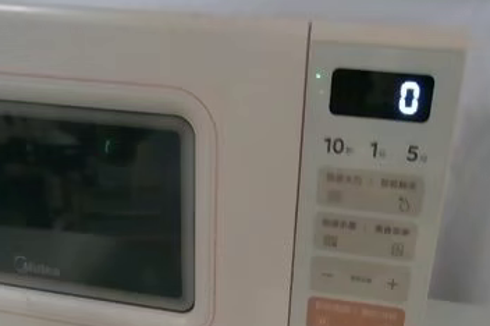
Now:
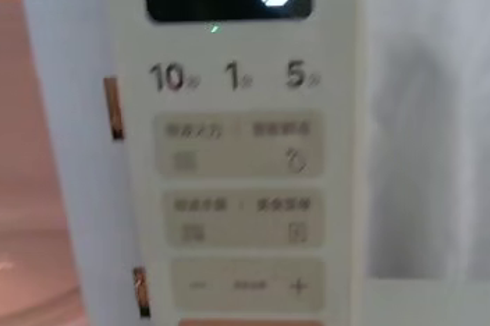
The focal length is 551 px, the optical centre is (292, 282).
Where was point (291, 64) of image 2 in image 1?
[410, 148]
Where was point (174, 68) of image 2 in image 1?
[339, 141]
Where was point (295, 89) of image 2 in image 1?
[411, 162]
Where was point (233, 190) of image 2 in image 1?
[361, 217]
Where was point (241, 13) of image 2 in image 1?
[385, 115]
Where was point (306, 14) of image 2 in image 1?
[425, 120]
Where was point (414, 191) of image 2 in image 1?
[471, 232]
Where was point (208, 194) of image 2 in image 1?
[345, 218]
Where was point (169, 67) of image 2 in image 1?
[335, 140]
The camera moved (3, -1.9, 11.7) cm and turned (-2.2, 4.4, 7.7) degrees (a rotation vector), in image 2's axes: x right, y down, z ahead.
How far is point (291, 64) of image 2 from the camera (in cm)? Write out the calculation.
Match in image 1: (410, 148)
Lens distortion: small
Without the rotation = (410, 148) rotated by (2.2, -4.4, -7.7) degrees = (347, 115)
Parallax in x = 347 - 291 = 56 px
Pixels from centre = 347 - 292 = 55 px
Depth = (focal length · move right - pixels from centre · move ahead) / parallax = (551 · 3 - 55 · 11.7) / 56 = (1653 - 643.5) / 56 = 1009.5 / 56 = 18.0 cm
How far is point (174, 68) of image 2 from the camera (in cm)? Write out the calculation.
Match in image 1: (339, 141)
Lens distortion: small
Without the rotation = (339, 141) rotated by (2.2, -4.4, -7.7) degrees = (276, 116)
Parallax in x = 276 - 174 = 102 px
Pixels from centre = 276 - 292 = -16 px
Depth = (focal length · move right - pixels from centre · move ahead) / parallax = (551 · 3 - (-16) · 11.7) / 102 = (1653 - (-187.2)) / 102 = 1840.2 / 102 = 18.0 cm
